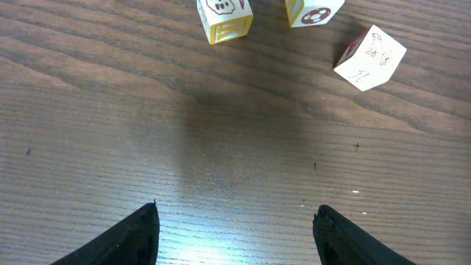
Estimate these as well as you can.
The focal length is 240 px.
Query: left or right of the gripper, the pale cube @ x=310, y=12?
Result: Right
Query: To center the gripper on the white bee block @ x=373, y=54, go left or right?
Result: Right
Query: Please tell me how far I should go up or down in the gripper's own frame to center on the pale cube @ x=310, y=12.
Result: 0.075 metres up
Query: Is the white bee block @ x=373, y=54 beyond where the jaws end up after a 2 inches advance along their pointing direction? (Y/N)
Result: Y
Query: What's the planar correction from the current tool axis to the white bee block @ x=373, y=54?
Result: 0.094 metres to the right, then 0.049 metres up
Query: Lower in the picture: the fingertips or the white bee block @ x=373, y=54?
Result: The fingertips
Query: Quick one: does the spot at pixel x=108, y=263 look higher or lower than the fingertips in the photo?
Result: Lower
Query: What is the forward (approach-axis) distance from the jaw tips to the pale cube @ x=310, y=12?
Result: 0.119 metres
